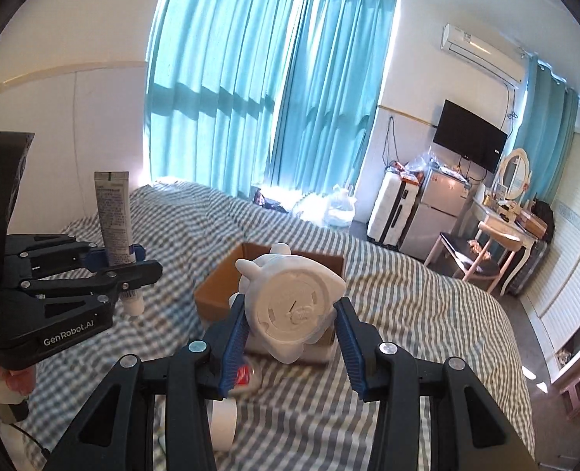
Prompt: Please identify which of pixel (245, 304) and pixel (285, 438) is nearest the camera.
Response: pixel (245, 304)

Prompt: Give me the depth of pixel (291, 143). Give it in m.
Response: 2.31

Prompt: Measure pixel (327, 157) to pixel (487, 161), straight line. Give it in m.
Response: 1.63

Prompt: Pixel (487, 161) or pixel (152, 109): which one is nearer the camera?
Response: pixel (152, 109)

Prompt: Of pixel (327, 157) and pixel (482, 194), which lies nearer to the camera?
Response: pixel (482, 194)

